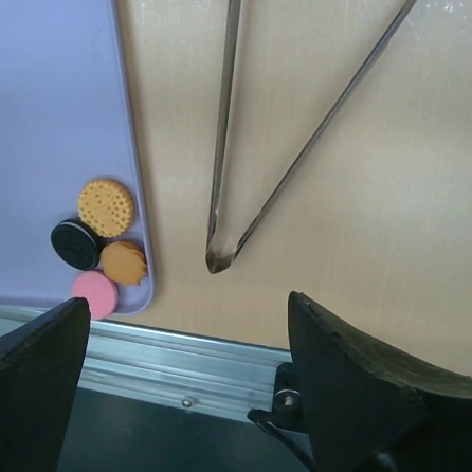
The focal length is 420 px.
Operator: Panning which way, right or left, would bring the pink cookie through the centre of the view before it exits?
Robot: left
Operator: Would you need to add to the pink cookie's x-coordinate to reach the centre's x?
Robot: yes
